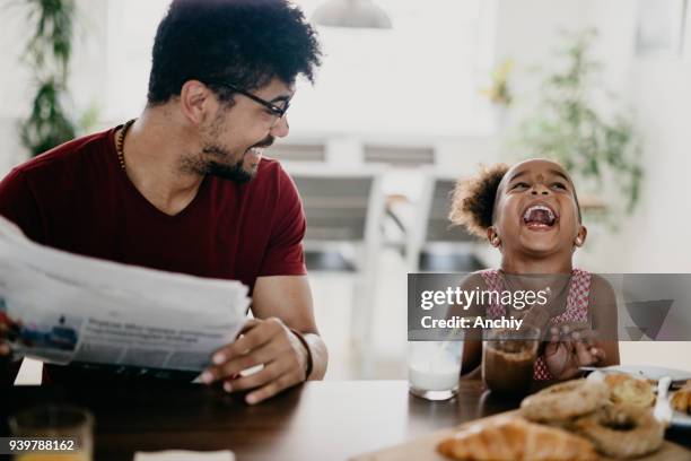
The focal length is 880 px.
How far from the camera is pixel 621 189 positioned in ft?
16.3

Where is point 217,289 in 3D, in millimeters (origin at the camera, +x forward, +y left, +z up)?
(1138, 165, -76)

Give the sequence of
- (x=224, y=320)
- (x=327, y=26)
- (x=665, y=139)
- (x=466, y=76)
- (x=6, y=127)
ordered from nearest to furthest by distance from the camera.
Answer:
(x=224, y=320) < (x=327, y=26) < (x=665, y=139) < (x=6, y=127) < (x=466, y=76)

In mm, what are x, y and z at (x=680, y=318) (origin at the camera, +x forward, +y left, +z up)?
(1583, -599, -157)

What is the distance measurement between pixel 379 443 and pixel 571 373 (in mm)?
421

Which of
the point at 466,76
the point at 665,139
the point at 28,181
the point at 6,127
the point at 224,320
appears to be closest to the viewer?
the point at 224,320

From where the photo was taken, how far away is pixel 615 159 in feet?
16.0

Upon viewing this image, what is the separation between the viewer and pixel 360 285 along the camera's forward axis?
4113mm

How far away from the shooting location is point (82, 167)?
1.66 meters

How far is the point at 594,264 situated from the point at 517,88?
4.77ft

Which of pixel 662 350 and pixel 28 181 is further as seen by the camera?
pixel 662 350

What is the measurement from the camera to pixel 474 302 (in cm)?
158

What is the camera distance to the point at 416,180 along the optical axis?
6.18 m

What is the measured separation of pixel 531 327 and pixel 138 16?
549 cm

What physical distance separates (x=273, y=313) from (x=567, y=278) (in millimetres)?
562

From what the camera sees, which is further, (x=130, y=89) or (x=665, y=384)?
(x=130, y=89)

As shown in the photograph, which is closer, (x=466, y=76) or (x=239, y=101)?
(x=239, y=101)

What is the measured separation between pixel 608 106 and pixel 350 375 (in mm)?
2730

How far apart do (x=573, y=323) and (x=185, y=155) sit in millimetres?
784

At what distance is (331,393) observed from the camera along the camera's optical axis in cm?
132

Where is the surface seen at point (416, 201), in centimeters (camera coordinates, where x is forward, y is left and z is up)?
(464, -37, 15)

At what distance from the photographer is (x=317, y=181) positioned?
382 cm

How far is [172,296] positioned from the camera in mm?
1139
